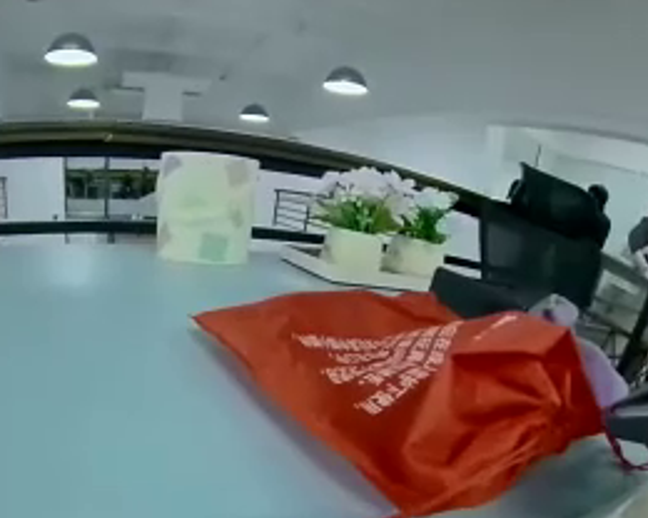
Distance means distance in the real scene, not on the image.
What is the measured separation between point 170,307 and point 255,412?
0.212 meters

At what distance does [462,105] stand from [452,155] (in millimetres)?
585

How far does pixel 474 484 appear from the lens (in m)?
0.165

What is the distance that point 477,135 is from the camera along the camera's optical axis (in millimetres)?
4707

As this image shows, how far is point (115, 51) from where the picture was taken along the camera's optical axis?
4.798m

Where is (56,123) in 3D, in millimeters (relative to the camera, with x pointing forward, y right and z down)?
(704, -530, -338)

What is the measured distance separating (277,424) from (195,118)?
6496 mm

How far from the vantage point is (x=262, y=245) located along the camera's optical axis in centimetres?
96.1

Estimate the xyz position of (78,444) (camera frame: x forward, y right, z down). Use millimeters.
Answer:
(140, -117, 86)

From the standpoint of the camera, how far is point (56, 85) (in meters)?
4.734

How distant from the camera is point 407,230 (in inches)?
31.98

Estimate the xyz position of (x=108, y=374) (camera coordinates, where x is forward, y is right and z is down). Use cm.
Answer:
(21.6, -14.2, 7.2)

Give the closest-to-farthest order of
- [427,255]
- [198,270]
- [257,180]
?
[198,270] < [257,180] < [427,255]

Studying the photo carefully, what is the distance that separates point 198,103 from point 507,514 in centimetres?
656.4

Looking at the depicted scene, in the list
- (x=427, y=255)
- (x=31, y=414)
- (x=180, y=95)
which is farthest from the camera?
(x=180, y=95)

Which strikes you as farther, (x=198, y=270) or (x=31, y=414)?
(x=198, y=270)

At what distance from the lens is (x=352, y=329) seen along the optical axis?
30.2 centimetres

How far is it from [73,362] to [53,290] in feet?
0.687

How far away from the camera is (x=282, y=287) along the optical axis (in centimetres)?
57.0

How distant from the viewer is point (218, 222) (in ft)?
2.092

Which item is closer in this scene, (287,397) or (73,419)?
(73,419)

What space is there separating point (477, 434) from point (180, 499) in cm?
14.8

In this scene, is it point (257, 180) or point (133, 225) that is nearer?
point (257, 180)
